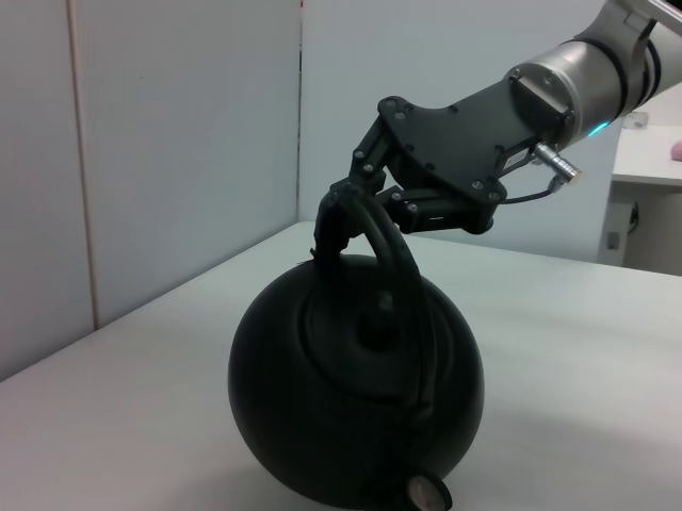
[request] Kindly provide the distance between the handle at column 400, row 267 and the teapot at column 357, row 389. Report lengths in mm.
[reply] Approximately 57 mm
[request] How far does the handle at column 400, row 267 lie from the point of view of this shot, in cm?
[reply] Approximately 27.3 cm
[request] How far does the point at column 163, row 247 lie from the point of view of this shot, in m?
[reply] Approximately 0.633 m
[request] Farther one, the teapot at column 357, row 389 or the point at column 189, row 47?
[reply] The point at column 189, row 47
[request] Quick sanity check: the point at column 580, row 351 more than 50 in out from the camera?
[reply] No
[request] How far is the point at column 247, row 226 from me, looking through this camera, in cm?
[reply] Approximately 78.4 cm
